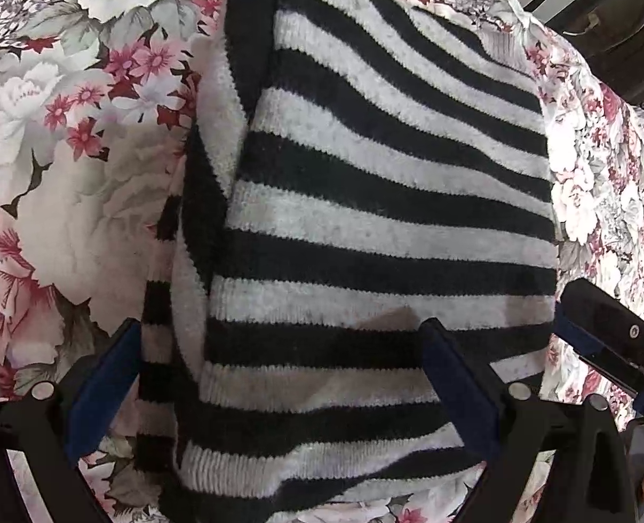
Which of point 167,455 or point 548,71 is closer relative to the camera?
point 167,455

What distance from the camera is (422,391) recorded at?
0.111 metres

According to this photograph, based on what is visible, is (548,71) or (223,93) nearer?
(223,93)

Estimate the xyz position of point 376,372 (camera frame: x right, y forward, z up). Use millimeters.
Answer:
(19, 105, -37)

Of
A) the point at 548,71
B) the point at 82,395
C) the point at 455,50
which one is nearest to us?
the point at 82,395

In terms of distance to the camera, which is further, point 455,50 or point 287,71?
point 455,50

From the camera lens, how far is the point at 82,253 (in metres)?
0.111

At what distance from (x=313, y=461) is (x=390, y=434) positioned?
29mm

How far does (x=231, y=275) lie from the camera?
0.080 metres

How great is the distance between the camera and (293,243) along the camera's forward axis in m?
0.089

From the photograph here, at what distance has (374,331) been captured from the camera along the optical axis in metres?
0.106

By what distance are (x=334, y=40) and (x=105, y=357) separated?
0.403 feet

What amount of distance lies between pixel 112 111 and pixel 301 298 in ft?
0.391

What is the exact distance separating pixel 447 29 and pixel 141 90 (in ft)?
0.534

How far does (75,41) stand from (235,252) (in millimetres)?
150

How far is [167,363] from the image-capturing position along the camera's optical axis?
0.093 meters

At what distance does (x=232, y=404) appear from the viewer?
3.16 inches

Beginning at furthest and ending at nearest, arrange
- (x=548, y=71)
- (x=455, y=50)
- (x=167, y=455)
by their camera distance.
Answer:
(x=548, y=71) > (x=455, y=50) > (x=167, y=455)

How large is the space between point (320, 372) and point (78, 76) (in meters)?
0.168

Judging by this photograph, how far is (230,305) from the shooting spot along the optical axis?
0.081 metres

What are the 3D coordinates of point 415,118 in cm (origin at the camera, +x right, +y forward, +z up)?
(3.9, 12.2, 5.7)

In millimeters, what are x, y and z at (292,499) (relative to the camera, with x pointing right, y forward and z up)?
(-8, 92, -82)

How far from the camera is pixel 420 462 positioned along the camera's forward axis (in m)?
0.114
